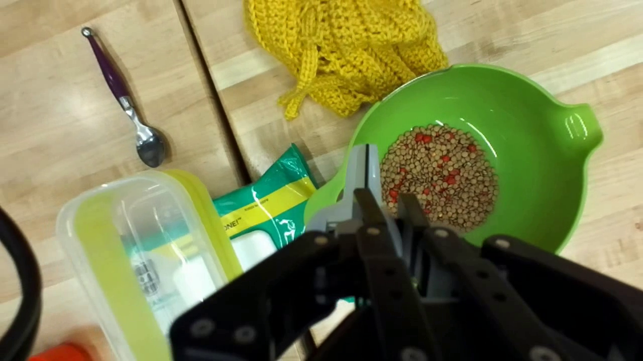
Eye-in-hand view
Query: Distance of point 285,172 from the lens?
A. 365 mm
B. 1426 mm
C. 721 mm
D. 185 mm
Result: A.
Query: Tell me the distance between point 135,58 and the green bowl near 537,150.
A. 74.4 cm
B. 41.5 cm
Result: B.
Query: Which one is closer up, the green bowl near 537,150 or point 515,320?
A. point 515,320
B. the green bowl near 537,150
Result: A.
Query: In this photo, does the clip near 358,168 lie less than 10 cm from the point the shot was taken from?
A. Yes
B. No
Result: B.
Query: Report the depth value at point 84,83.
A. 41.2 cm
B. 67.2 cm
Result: A.
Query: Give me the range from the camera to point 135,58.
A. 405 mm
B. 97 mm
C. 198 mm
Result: A.
